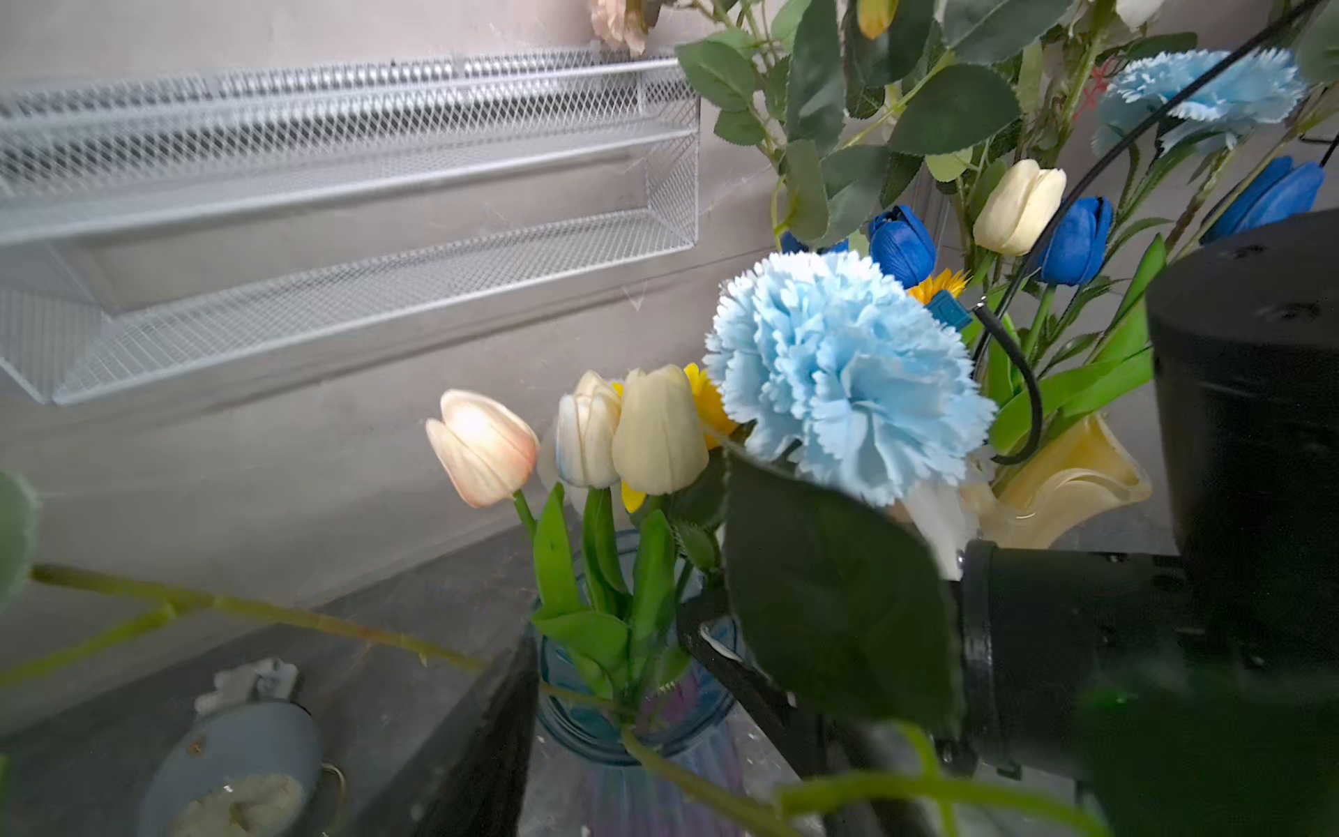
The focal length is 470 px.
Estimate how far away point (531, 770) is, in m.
0.07
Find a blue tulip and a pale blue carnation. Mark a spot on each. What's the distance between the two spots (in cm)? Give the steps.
Blue tulip: at (1076, 251), depth ~ 24.7 cm
Pale blue carnation: at (834, 361), depth ~ 10.0 cm
Offset across the image ~ 19.2 cm
Depth offset = 24.7 - 10.0 = 14.7 cm
Straight-line distance = sqrt(offset across the image**2 + depth offset**2) = sqrt(19.2**2 + 14.7**2) = 24.2 cm
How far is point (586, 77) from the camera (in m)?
0.38
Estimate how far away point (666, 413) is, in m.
0.17
